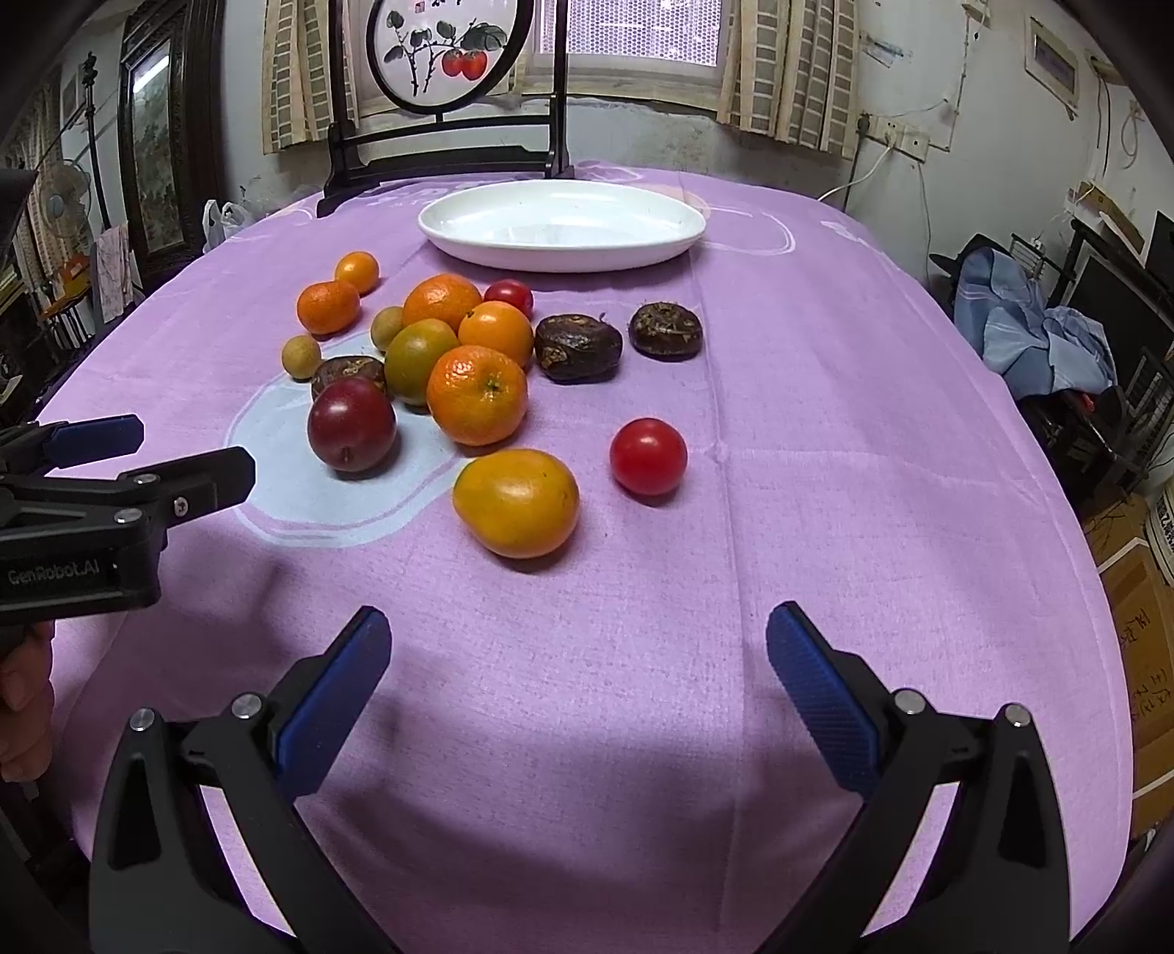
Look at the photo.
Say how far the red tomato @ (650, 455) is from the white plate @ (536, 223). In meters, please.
0.341

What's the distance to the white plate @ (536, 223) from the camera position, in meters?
0.391

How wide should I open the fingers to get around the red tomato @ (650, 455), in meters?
0.029

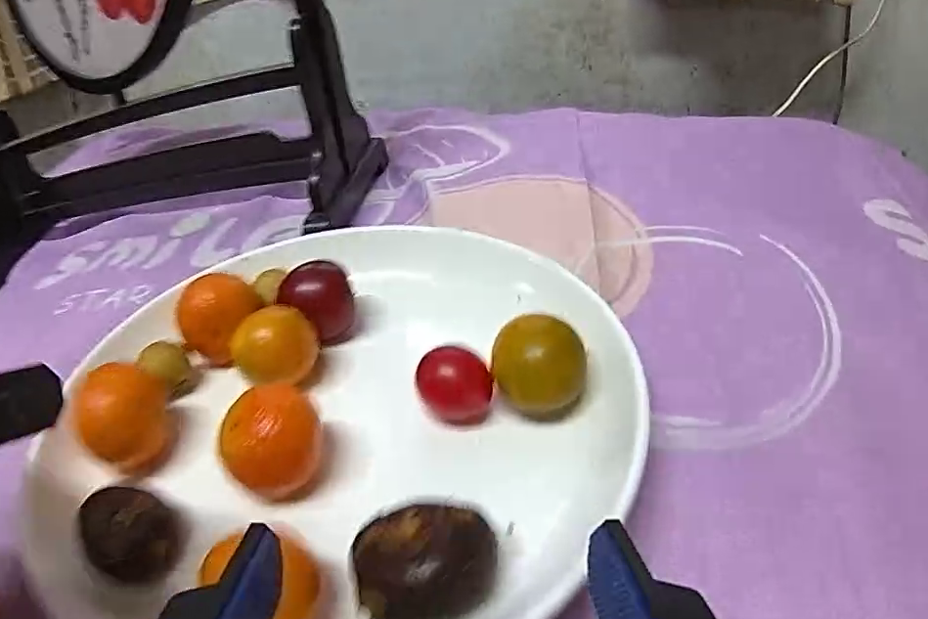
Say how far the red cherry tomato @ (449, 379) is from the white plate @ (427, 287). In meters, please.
0.086

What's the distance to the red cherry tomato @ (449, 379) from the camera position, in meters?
0.229

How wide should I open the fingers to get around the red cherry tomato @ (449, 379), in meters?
0.029

